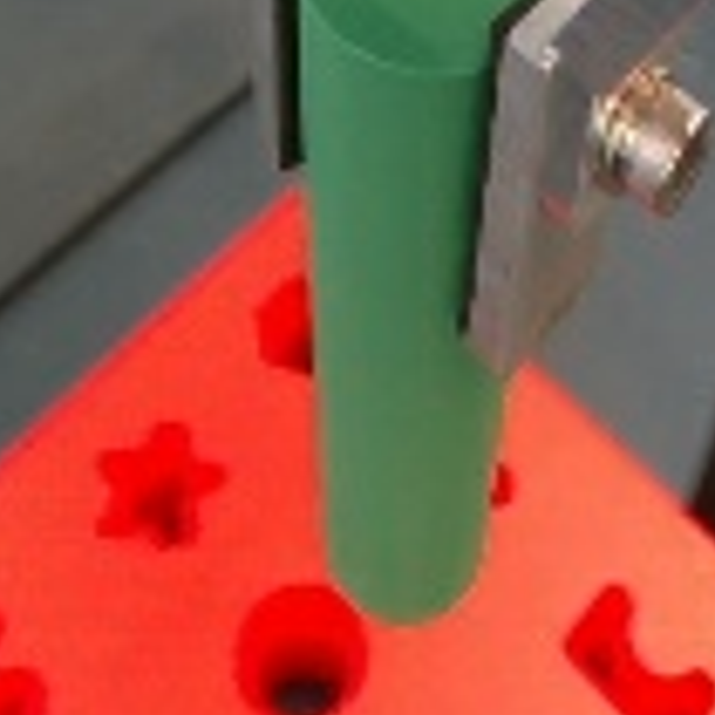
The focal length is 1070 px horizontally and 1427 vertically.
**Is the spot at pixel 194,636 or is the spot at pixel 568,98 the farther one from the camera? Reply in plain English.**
It's the spot at pixel 194,636.

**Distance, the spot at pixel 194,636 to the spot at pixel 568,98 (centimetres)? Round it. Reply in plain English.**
That's roughly 23 cm.

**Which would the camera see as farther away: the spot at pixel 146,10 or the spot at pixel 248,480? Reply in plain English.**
The farther one is the spot at pixel 146,10.

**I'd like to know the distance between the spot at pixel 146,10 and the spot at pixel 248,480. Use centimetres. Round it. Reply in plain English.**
Close to 20 cm.

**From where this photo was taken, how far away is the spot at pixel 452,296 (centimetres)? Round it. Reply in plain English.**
14 cm or so.

